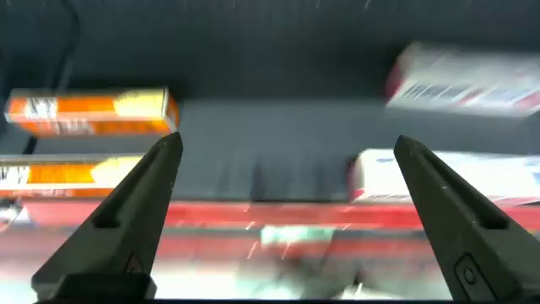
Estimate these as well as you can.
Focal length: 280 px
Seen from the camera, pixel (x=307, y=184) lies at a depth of 33 cm.
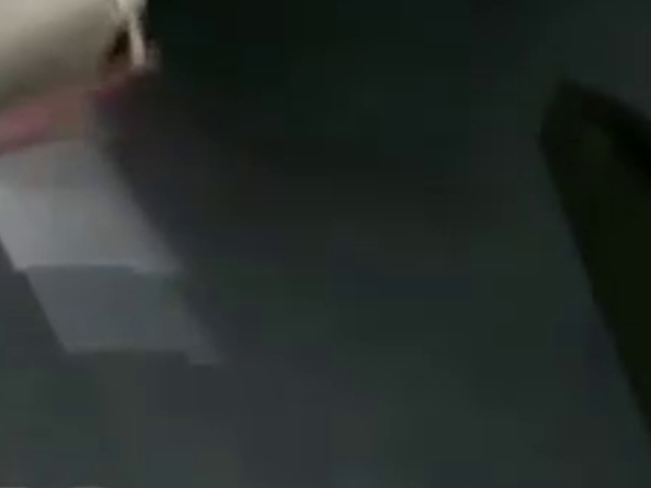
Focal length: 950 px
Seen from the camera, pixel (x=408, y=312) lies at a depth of 18 cm.
